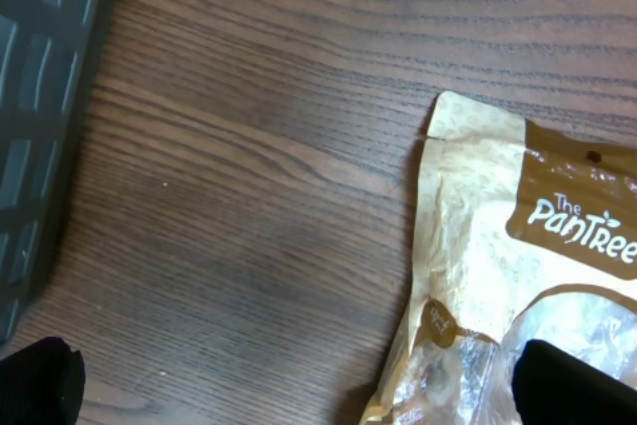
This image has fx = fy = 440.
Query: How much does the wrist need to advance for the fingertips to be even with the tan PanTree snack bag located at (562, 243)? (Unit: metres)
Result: 0.098 metres
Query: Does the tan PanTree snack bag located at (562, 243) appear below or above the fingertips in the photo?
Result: Above
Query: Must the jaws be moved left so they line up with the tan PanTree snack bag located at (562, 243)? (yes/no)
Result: No
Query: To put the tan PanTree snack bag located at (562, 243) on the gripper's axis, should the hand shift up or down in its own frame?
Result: Down
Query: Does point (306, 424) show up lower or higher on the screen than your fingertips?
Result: Lower
